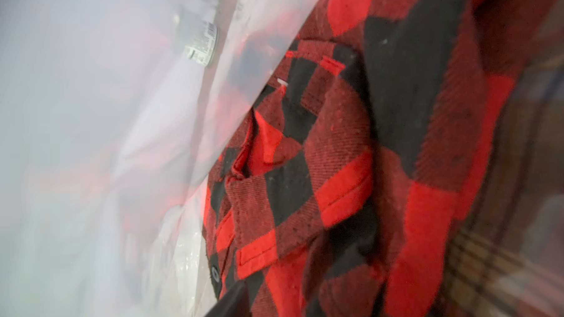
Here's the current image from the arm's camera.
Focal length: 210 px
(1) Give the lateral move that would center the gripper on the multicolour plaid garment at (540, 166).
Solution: right: 61 mm
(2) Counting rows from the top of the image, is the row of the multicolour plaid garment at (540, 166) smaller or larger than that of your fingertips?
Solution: smaller
